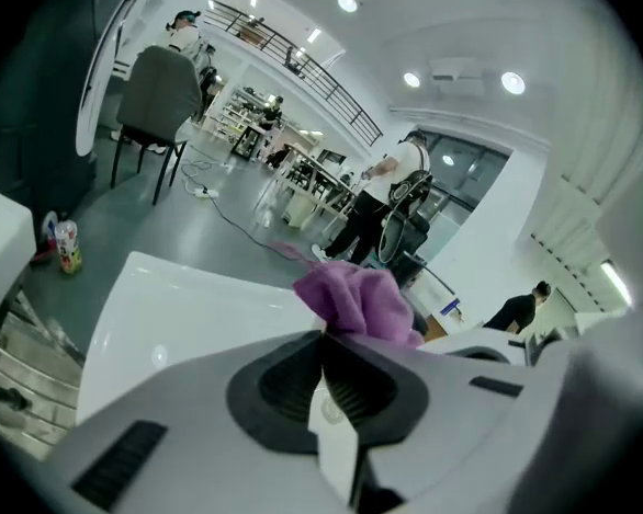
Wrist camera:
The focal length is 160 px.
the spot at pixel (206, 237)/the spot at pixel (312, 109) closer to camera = spot at pixel (206, 237)
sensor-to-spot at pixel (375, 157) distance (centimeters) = 465.4
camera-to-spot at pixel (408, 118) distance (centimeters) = 391.7
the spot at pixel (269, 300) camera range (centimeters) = 22.4
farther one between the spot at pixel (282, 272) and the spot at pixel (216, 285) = spot at pixel (282, 272)
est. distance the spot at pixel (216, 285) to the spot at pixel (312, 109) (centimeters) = 522.9
